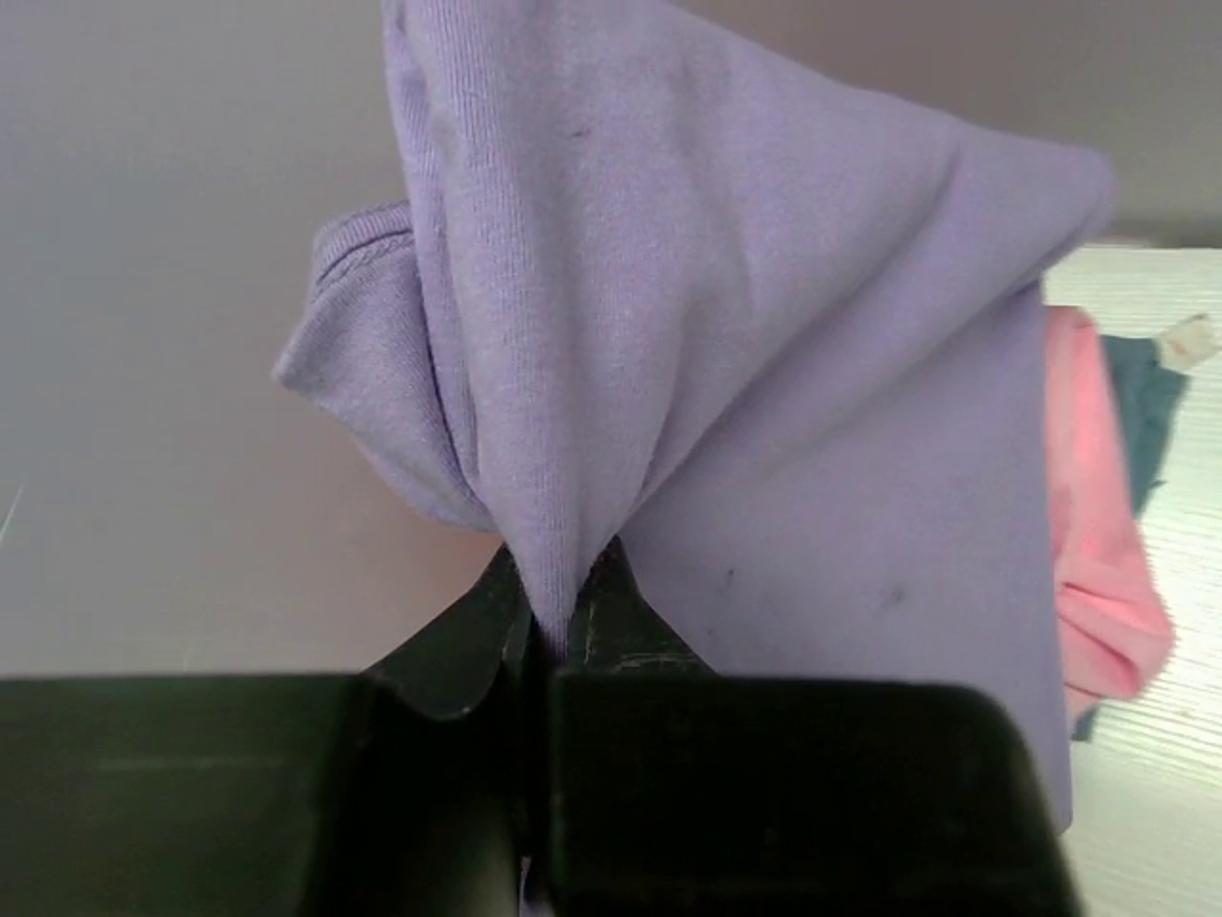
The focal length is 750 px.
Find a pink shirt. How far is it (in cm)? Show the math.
Position in the image: (1098, 554)
Endpoints: (1085, 316), (1122, 699)
Size in pixels = √((1122 - 1085)² + (699 - 316)²) = 385 px
Actual size ≈ 14.2 cm
Depth = focal length × actual size / size in pixels = 750 × 14.2 / 385 = 27.7 cm
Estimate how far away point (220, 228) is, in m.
0.289
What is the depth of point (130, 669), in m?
0.287
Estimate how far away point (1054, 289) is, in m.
0.393
